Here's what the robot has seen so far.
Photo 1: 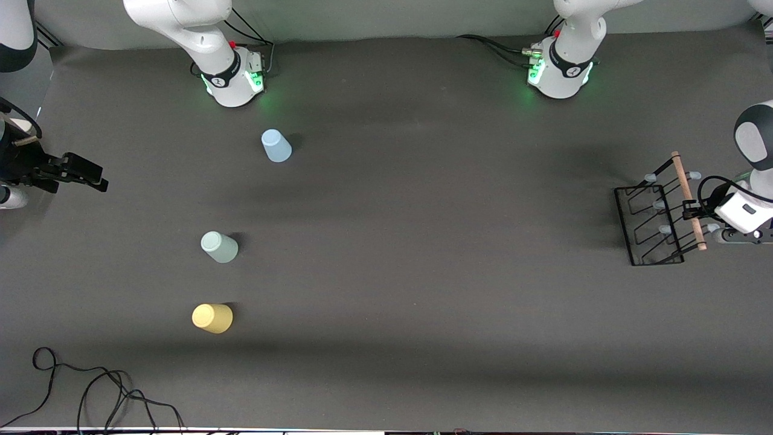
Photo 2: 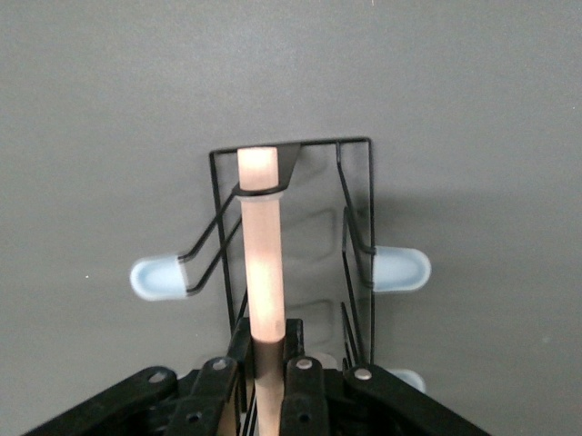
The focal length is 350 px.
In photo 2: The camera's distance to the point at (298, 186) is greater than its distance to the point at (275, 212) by seventeen centimetres.
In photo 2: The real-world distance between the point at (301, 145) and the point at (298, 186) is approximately three centimetres.
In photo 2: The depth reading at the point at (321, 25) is twenty-seven centimetres.
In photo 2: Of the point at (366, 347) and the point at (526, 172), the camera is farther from the point at (366, 347).
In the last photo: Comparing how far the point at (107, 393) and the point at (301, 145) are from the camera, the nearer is the point at (107, 393).
